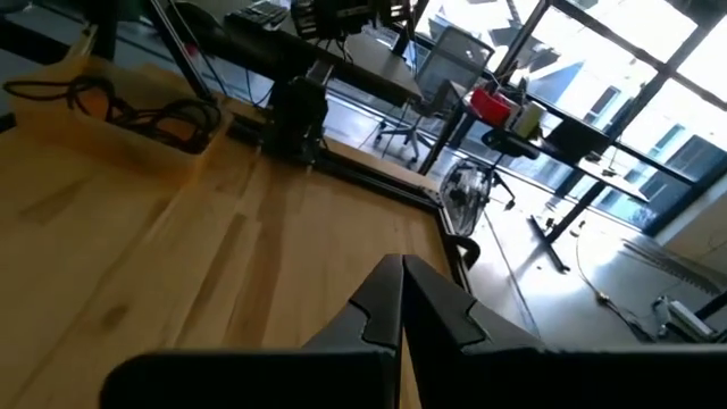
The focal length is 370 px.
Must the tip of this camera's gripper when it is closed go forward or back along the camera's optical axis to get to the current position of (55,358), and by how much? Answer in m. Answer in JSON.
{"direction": "forward", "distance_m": 0.215}

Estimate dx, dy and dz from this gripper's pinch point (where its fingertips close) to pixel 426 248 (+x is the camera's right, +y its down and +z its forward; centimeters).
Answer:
(10.3, 6.8, 63.3)

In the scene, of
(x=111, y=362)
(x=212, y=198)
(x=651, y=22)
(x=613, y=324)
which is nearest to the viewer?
(x=111, y=362)

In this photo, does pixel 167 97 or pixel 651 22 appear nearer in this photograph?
pixel 167 97

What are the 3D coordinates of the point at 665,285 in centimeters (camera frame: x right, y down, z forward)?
(304.0, 82.8, 374.2)

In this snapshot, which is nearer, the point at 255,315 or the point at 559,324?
the point at 255,315

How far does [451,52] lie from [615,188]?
166.6cm

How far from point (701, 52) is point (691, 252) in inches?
95.47

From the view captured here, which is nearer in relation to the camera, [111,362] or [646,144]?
[111,362]

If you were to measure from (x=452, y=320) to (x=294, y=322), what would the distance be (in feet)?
1.428

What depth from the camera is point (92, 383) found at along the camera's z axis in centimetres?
32.2

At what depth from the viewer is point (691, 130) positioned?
4029 millimetres

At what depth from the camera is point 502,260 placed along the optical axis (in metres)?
2.686

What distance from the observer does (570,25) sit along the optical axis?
3329 millimetres

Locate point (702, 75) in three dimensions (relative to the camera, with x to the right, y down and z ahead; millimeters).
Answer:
(3353, -1311, 3668)

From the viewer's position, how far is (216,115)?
2.156ft

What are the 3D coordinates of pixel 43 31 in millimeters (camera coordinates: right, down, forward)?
(-613, -327, 682)

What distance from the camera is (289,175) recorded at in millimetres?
723

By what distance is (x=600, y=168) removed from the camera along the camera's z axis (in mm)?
2735

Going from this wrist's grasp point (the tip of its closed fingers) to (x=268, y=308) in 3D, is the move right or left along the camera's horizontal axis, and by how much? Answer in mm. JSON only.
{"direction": "left", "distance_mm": 139}

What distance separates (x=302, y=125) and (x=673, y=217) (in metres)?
5.612

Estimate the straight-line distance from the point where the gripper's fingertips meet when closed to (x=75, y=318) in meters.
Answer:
0.400

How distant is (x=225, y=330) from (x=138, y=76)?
0.487m

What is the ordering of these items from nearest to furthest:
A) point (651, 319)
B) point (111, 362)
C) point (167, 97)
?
1. point (111, 362)
2. point (167, 97)
3. point (651, 319)

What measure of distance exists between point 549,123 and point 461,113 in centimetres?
92.5

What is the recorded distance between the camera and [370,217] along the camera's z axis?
0.737 meters

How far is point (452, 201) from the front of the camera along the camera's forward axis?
2.942 metres
